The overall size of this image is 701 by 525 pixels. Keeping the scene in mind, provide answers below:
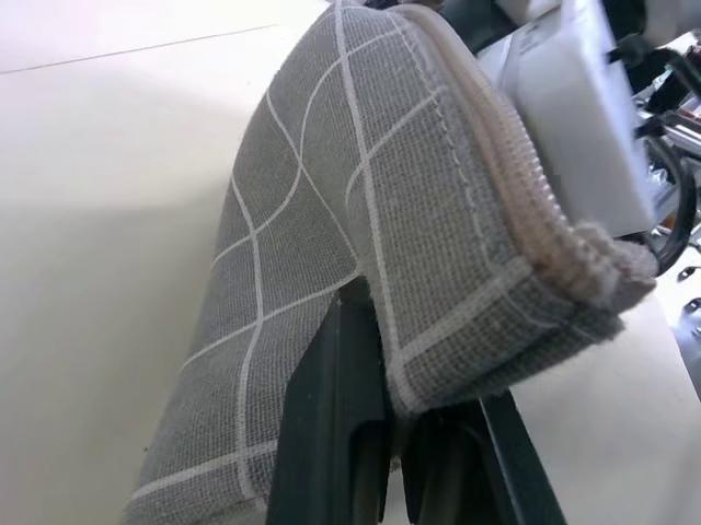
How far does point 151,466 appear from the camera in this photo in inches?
3.57

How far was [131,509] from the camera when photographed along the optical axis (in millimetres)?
90

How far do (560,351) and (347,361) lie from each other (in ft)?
0.094

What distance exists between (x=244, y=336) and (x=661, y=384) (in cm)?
25.6

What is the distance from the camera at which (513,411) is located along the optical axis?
60 millimetres

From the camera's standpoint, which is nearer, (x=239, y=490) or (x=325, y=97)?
(x=239, y=490)

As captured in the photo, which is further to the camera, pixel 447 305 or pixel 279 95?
pixel 279 95

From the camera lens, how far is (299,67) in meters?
0.121

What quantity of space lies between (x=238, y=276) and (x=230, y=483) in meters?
0.067

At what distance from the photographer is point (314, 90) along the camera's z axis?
10.9cm

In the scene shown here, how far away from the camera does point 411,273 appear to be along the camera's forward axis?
0.210 ft

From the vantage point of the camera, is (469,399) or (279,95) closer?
(469,399)

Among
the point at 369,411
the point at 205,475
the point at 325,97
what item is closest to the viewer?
the point at 369,411

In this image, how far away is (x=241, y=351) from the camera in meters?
0.101

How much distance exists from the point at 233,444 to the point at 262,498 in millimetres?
11

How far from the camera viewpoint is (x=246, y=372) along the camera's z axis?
0.089 metres

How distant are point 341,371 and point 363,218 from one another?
0.097 ft

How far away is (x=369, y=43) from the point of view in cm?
9.8

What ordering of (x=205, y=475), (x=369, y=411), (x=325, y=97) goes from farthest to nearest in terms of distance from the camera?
(x=325, y=97), (x=205, y=475), (x=369, y=411)

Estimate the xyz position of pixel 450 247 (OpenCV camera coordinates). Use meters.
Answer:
(0.014, -0.002, 0.060)

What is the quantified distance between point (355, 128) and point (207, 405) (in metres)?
0.065

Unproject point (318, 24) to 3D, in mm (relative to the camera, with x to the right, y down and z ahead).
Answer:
(-8, -69, 123)

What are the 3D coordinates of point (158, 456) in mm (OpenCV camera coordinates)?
(-40, 41, 91)
